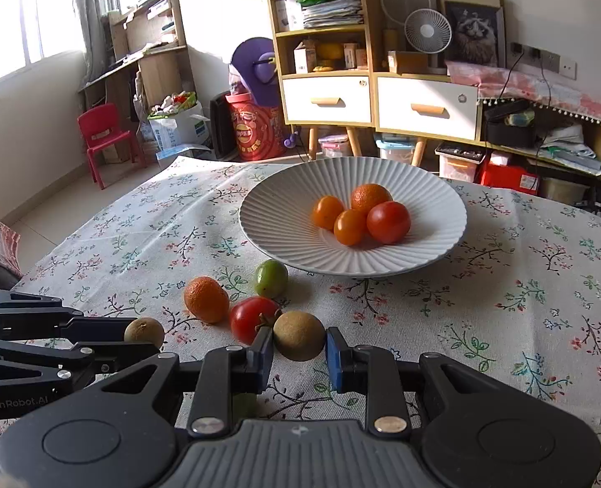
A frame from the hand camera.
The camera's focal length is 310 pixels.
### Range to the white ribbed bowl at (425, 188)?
roughly 11.5 in

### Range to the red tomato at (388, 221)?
roughly 9.5 in

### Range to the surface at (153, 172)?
roughly 61.7 in

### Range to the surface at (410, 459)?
roughly 1.6 in

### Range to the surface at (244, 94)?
roughly 48.6 in

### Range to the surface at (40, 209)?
roughly 61.1 in

